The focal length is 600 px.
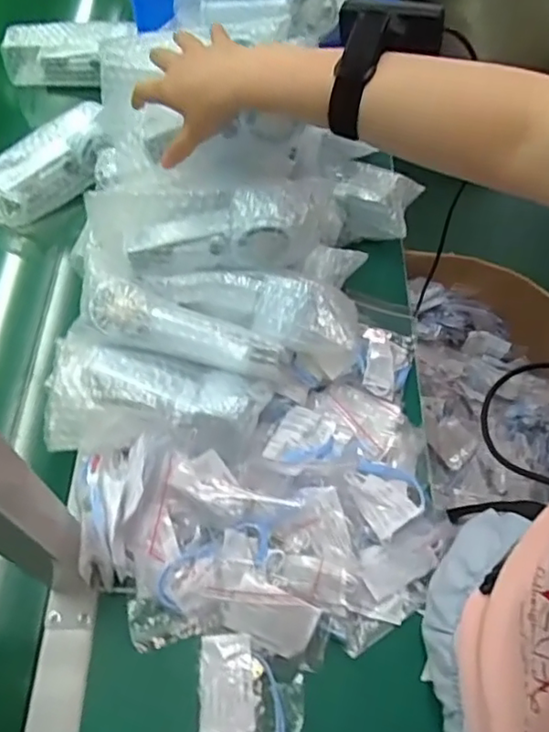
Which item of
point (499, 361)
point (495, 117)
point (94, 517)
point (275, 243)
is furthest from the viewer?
point (499, 361)

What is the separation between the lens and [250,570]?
49.7 cm

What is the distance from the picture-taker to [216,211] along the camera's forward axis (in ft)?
1.679

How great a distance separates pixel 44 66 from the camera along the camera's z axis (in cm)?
83.5

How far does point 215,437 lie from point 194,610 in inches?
5.72

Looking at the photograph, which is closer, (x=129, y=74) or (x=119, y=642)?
(x=119, y=642)

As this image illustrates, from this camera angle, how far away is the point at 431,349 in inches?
45.28

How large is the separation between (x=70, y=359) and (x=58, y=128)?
355 millimetres

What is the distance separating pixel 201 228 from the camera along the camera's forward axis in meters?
0.517

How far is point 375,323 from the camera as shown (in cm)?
66.1

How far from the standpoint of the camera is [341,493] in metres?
0.525

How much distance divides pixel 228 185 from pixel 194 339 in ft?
0.569

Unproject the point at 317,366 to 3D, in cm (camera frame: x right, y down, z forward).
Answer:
(4.2, 0.0, 58.8)

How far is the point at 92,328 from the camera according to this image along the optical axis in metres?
0.528

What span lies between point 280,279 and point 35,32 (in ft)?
1.875

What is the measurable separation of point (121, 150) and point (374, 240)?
0.308m

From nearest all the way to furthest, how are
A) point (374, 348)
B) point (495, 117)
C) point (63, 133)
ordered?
point (495, 117) → point (374, 348) → point (63, 133)

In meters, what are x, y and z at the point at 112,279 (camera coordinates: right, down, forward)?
(-0.145, -0.077, 0.535)

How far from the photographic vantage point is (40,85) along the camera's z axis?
33.71 inches

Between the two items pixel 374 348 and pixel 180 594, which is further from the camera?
pixel 374 348

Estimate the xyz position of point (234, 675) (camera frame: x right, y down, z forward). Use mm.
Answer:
(-32, 246, 472)

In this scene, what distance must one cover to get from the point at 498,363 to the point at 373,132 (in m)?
0.885
